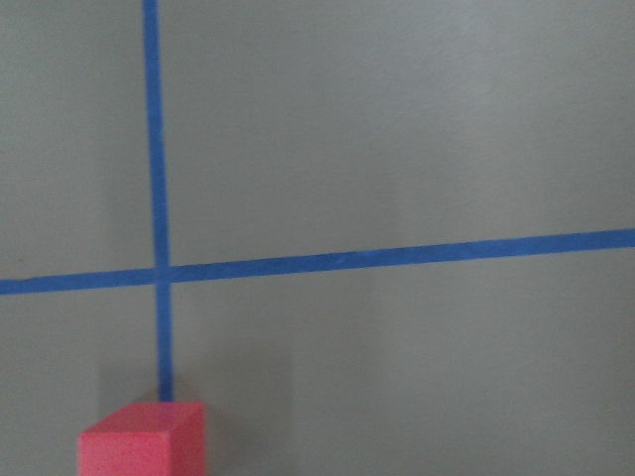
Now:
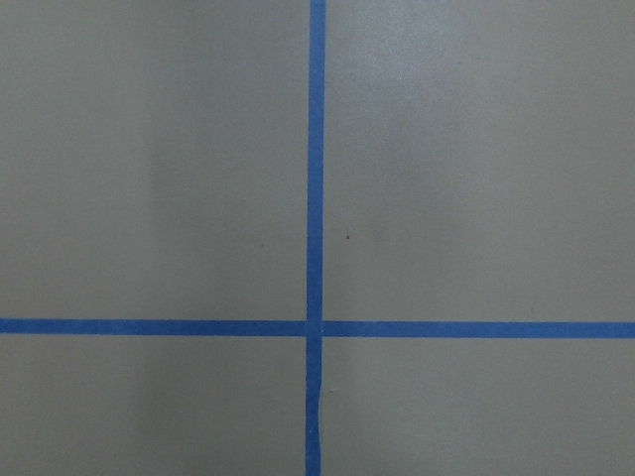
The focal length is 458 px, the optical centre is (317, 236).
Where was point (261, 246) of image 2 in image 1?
out of view
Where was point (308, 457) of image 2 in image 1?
out of view
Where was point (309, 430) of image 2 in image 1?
out of view
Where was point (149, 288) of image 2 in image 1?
[630, 195]
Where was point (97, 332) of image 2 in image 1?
[572, 252]
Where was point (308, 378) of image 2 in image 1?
out of view
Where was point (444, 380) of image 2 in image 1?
out of view
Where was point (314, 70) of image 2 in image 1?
out of view
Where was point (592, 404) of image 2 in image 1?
out of view
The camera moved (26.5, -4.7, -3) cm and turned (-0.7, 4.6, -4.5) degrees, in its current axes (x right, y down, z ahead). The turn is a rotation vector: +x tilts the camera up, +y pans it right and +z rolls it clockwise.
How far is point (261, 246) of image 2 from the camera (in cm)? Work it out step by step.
In image 1: out of view, so can't triangulate
Estimated depth ≈ 29.6 cm
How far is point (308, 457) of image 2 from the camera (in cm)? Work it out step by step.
In image 1: out of view, so can't triangulate
Estimated depth ≈ 29.1 cm
